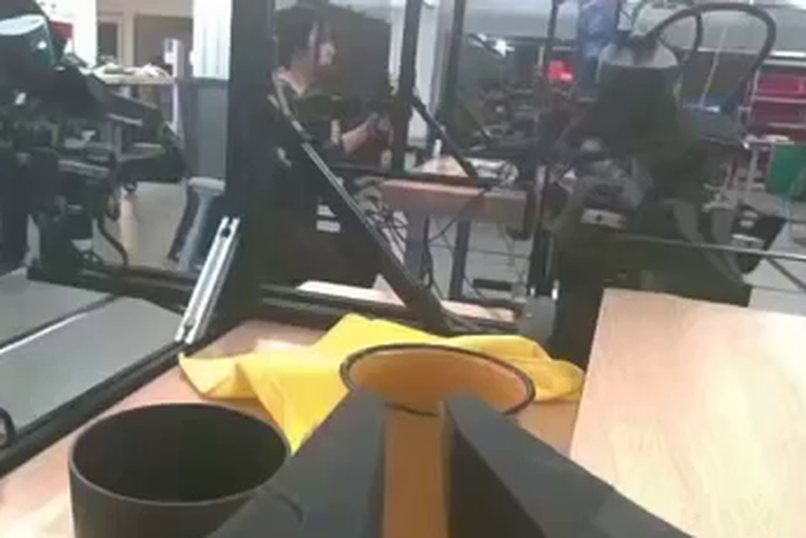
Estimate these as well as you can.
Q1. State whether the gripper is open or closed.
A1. Slightly open

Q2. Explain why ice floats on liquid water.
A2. Ice is less dense than liquid water because its molecules spread out into an open crystal structure when it freezes.

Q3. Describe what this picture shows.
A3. A gripper's dark fingers reach toward an orange, dark-rimmed container on a wooden table with a black container and a yellow cloth, while a person and equipment are visible in the workspace behind.

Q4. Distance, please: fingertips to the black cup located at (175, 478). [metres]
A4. approx. 0.205 m

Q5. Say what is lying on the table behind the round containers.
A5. A yellow cloth

